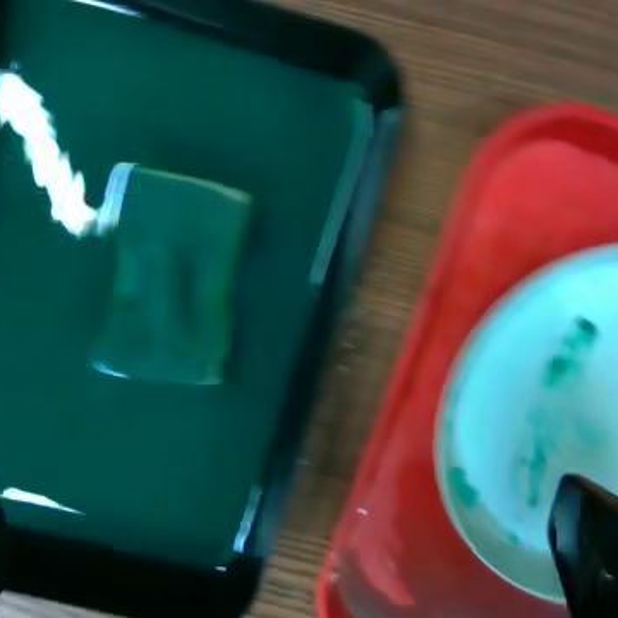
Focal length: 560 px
Is a sponge visible? Answer yes or no. Answer: yes
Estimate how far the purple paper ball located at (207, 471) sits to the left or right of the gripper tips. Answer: not in view
